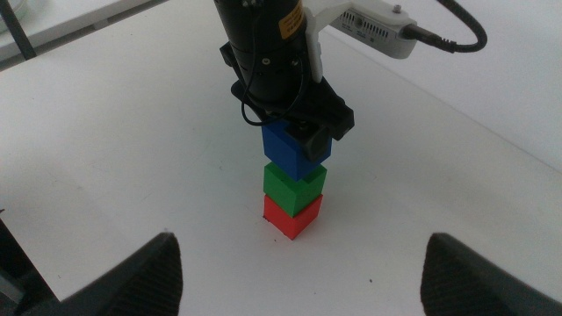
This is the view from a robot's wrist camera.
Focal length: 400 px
The forward offset of the blue cube seen at [294, 150] from the gripper's fingertips along the gripper's pointing direction is 249 mm.
